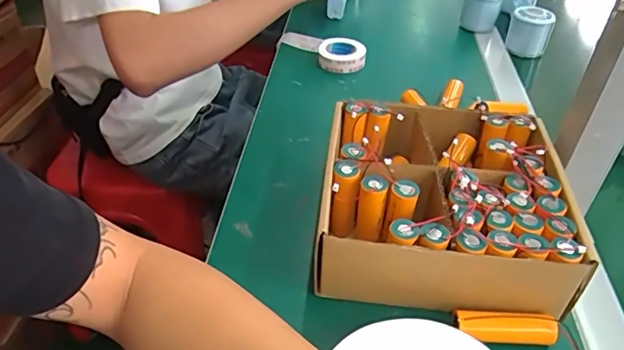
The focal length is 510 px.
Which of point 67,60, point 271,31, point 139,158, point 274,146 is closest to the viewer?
point 274,146

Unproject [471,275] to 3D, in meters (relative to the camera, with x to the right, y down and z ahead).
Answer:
(0.113, 0.071, 0.359)

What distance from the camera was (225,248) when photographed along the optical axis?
44.5 cm

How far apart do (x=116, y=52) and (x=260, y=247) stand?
1.132ft

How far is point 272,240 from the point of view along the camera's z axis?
0.447 metres

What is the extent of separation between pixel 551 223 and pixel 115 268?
304 millimetres

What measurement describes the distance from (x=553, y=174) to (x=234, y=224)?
27.7 cm

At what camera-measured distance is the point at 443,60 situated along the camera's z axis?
80.4 cm

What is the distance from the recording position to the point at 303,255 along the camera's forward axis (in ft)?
1.408

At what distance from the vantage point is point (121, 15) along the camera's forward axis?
0.620 m

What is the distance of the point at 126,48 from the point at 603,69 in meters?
0.599

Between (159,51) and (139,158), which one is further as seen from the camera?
(139,158)

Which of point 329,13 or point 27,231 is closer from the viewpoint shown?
point 27,231

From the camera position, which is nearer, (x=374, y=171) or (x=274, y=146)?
(x=374, y=171)

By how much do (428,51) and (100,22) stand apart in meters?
0.505

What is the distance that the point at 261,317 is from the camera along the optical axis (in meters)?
0.315

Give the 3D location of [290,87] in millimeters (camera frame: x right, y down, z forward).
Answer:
(-28, -114, 659)

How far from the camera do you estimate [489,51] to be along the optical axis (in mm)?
769

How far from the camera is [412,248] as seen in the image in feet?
1.157

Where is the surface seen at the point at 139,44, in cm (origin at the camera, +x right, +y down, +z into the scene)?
(-21.5, -16.2, 63.0)

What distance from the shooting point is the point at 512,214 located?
0.377 m

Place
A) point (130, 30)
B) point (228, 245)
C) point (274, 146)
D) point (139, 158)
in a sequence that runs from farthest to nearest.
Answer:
point (139, 158) → point (130, 30) → point (274, 146) → point (228, 245)

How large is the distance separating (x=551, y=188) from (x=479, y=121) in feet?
0.331
